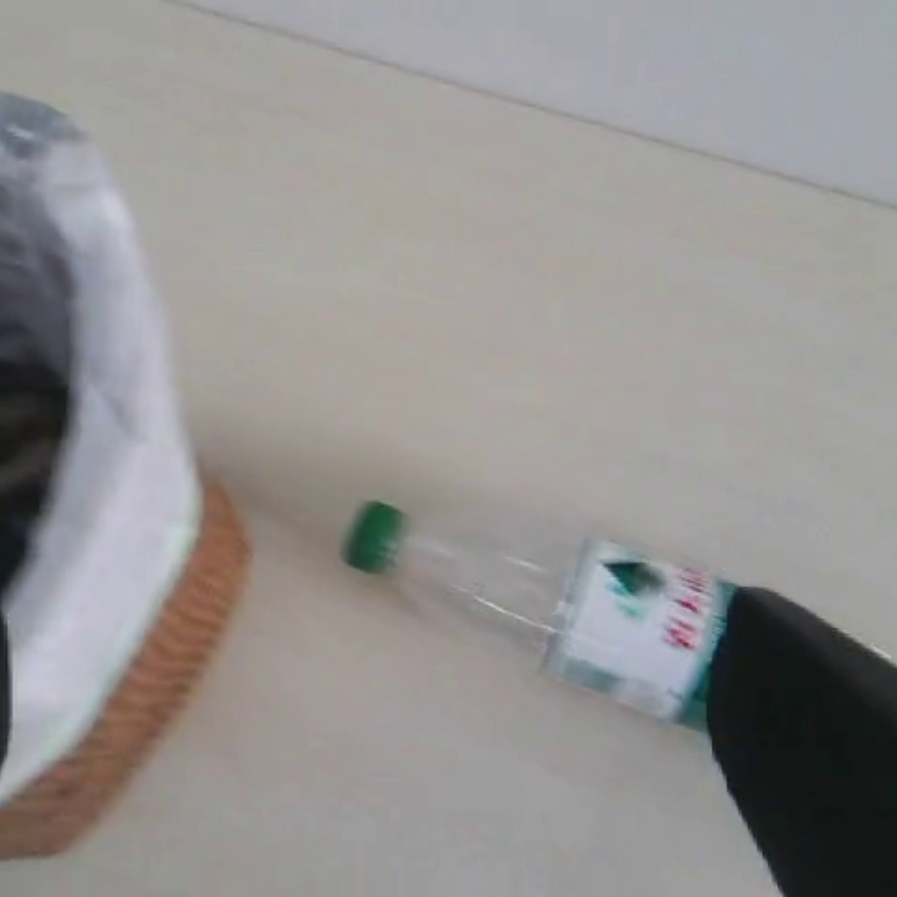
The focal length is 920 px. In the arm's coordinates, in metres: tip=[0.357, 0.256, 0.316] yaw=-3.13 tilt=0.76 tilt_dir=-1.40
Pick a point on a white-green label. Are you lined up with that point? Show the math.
White-green label: pixel (643, 617)
Going straight down, the gripper lands at: (449, 759)
Offset right in the image ≈ 0.081 m
Offset up in the image ≈ 0.050 m
Image right, in the arm's axes = (cos(yaw), sin(yaw)) = (cos(-3.13), sin(-3.13)) = (-1.000, -0.012)
Image up, in the arm's axes = (-sin(yaw), cos(yaw)) = (0.012, -1.000)
Move = offset right × image right + offset up × image up = 0.081 × (-1.000, -0.012) + 0.050 × (0.012, -1.000) = (-0.080, -0.051) m
Target = tip + move = (0.357, 0.256) + (-0.080, -0.051) = (0.277, 0.205) m
Length of the move = √((-0.080)² + (-0.051)²) = 0.095 m
Lined up (within 0.02 m)? 0.095 ≥ 0.02, so no
